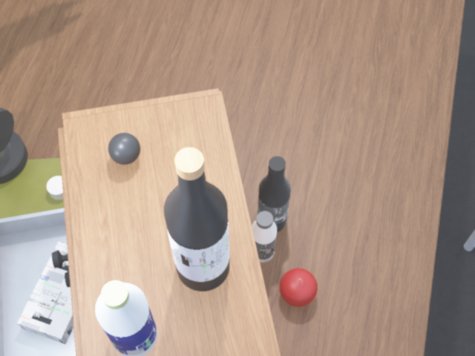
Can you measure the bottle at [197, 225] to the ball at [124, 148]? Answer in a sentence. The vector from the bottle at [197, 225] to the ball at [124, 148] has a length of 0.28 m.
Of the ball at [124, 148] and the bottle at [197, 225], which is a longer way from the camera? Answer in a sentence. Given the ball at [124, 148] and the bottle at [197, 225], the farther one from the lens is the ball.
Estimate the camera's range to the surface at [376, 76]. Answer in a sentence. The range from the camera to the surface at [376, 76] is 1.57 m.
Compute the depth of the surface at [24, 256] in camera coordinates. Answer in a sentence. The surface at [24, 256] appears at a camera distance of 1.35 m.
